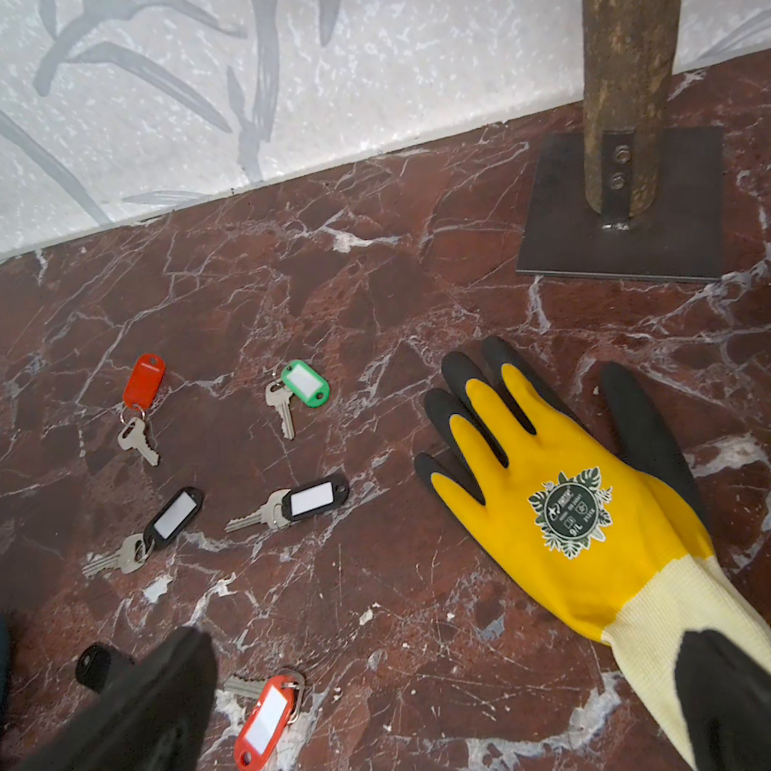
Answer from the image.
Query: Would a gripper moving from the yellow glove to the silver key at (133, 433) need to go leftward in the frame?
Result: yes
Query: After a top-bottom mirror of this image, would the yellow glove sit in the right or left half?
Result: right
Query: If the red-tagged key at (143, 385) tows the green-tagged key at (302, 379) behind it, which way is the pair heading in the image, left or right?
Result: left
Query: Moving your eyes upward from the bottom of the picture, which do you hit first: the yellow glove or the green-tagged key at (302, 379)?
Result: the yellow glove
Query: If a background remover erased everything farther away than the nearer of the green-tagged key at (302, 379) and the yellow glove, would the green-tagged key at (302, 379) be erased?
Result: yes
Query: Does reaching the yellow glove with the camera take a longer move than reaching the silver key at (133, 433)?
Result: no
